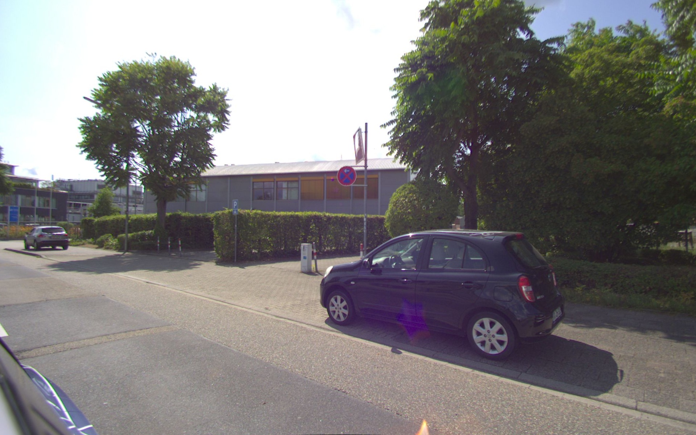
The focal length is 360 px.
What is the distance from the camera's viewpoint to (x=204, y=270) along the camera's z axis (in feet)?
47.7

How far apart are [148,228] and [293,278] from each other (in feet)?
57.8

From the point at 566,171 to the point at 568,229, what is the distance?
142cm

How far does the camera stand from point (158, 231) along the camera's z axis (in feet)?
75.3

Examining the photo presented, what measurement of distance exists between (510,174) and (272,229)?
10.6 m

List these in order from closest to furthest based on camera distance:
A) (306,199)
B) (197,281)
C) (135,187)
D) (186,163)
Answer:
(197,281), (186,163), (135,187), (306,199)

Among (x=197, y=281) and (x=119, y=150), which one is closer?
(x=197, y=281)

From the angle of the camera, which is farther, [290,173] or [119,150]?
[290,173]

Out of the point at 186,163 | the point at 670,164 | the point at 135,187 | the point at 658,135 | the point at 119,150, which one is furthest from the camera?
the point at 135,187

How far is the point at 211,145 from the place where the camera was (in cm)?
2755

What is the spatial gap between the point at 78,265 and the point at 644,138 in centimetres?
2335

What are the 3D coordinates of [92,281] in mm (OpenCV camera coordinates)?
(-8155, 2074, 11802)

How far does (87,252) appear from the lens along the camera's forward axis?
89.7 ft

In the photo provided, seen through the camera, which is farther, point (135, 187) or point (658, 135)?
point (135, 187)

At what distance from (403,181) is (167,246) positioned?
859 inches

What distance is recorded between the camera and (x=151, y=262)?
18369 mm

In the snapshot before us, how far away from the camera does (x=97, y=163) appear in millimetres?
20729

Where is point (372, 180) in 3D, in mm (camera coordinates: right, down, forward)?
(2923, -3340, 34923)

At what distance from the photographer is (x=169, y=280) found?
39.7 feet

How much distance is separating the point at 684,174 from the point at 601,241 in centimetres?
248

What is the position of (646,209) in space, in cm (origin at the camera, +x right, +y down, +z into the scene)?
(713, -16, 849)

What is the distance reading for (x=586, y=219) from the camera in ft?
29.5

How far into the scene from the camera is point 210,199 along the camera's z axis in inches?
1565
